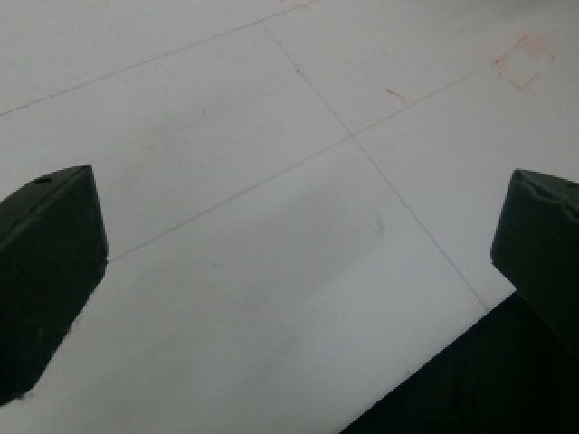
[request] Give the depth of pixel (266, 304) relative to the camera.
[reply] 17 centimeters.
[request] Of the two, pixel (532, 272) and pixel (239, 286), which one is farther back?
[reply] Pixel (239, 286).
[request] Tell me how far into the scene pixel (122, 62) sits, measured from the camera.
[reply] 21 centimeters.
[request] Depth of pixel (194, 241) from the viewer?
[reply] 18 centimeters.
